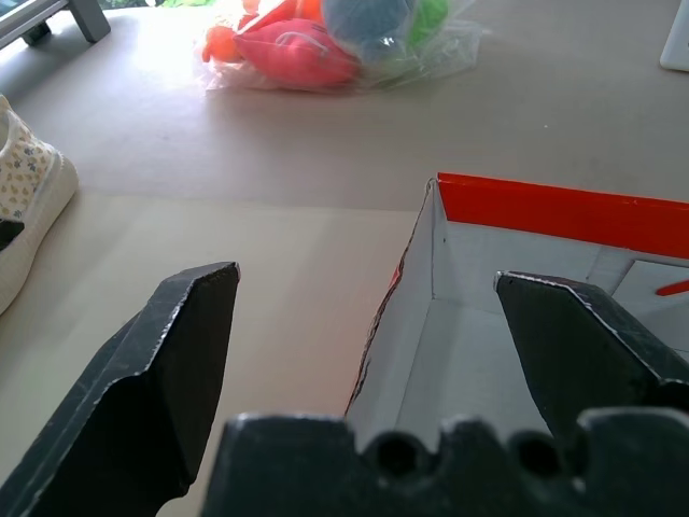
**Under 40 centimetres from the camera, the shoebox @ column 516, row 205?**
Yes.

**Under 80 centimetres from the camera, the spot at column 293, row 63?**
Yes.

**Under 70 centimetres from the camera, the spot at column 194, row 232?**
Yes.

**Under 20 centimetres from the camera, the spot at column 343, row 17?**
No.

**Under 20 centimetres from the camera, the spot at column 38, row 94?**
No.

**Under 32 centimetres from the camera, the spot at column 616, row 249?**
Yes.

